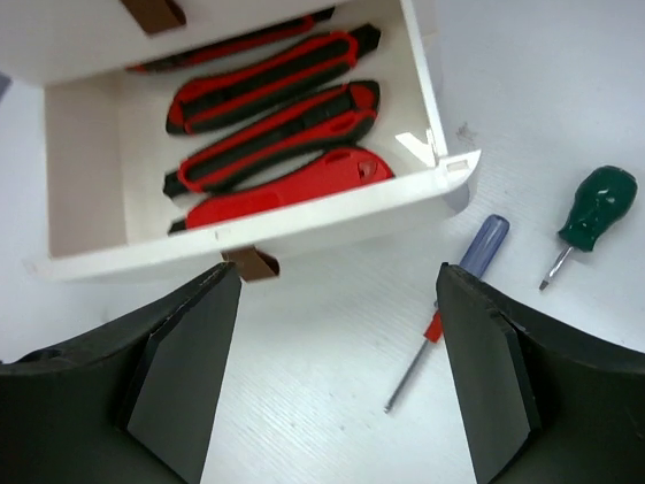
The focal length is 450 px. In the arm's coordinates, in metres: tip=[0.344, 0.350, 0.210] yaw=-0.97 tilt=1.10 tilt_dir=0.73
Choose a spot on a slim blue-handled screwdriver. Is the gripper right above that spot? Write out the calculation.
Slim blue-handled screwdriver: pixel (483, 244)
Where the gripper would land: (407, 297)
Offset right in the picture ≈ 0.057 m
Offset up in the picture ≈ 0.036 m
Picture right, in the arm's axes = (cos(yaw), sin(yaw)) = (cos(-0.97), sin(-0.97)) = (0.565, -0.825)
Picture up, in the arm's axes = (-sin(yaw), cos(yaw)) = (0.825, 0.565)
Move = offset right × picture right + offset up × picture up = 0.057 × (0.565, -0.825) + 0.036 × (0.825, 0.565) = (0.062, -0.027) m
New position = tip + move = (0.344, 0.350) + (0.062, -0.027) = (0.406, 0.323) m
Distance to move = √(0.062² + (-0.027)²) = 0.068 m
Lined up (within 0.02 m)? 0.068 ≥ 0.02, so no
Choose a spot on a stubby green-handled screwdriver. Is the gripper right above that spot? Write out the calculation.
Stubby green-handled screwdriver: pixel (589, 208)
Where the gripper would land: (407, 297)
Offset right in the picture ≈ 0.126 m
Offset up in the picture ≈ 0.054 m
Picture right, in the arm's axes = (cos(yaw), sin(yaw)) = (cos(-0.97), sin(-0.97)) = (0.565, -0.825)
Picture up, in the arm's axes = (-sin(yaw), cos(yaw)) = (0.825, 0.565)
Move = offset right × picture right + offset up × picture up = 0.126 × (0.565, -0.825) + 0.054 × (0.825, 0.565) = (0.116, -0.073) m
New position = tip + move = (0.344, 0.350) + (0.116, -0.073) = (0.460, 0.277) m
Distance to move = √(0.116² + (-0.073)²) = 0.137 m
Lined up (within 0.02 m)? 0.137 ≥ 0.02, so no
